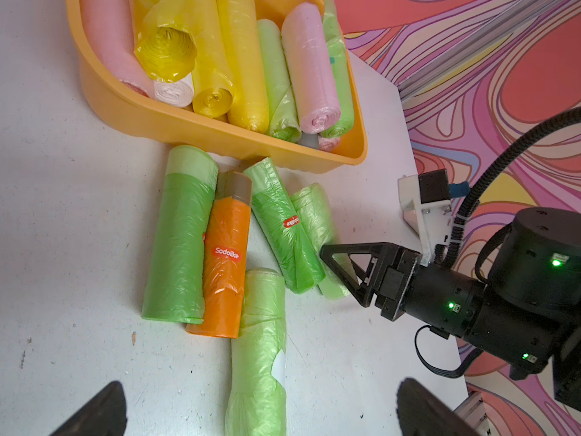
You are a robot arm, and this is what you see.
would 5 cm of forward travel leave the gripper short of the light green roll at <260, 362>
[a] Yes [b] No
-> a
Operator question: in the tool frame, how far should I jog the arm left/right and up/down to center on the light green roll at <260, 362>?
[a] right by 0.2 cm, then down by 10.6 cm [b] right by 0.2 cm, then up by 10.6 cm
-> a
